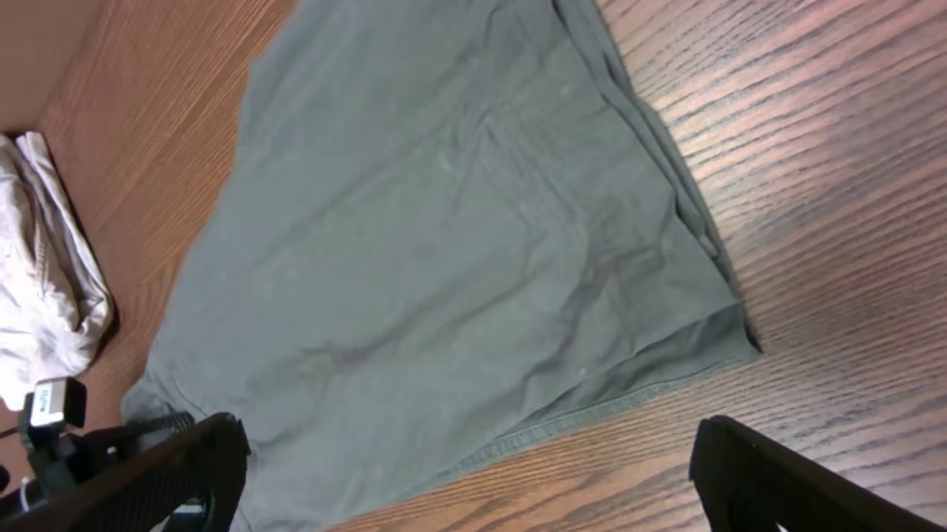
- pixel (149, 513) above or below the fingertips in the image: below
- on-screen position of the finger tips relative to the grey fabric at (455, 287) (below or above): below
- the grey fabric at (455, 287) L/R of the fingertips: left
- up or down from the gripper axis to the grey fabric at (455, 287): down
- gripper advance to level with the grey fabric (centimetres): 19.4
